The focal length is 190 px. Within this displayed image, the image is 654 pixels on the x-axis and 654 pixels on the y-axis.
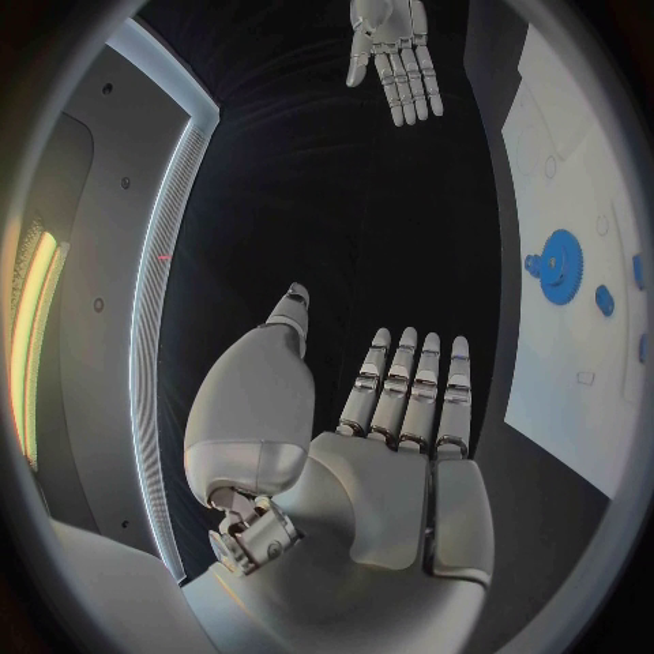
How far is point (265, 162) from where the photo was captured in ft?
2.653

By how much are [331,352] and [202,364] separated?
743mm

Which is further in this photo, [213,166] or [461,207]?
[213,166]

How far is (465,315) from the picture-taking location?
47.4 centimetres

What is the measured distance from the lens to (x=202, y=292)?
0.888 metres

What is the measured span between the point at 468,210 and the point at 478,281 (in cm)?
21.6

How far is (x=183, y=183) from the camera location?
1020 mm

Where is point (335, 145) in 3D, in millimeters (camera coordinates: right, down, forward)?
(28, -658, 677)

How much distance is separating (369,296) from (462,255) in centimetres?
33.7

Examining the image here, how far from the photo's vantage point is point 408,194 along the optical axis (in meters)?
0.572

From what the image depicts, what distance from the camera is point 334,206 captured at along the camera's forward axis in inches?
25.99

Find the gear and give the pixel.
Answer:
(556, 266)

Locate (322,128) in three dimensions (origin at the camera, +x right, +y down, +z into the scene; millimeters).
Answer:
(-36, -784, 707)

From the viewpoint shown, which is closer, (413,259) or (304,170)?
(413,259)

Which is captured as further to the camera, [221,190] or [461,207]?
[221,190]

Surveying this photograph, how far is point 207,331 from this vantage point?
0.849m

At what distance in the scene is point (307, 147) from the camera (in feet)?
2.376

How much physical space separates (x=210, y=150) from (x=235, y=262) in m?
1.079
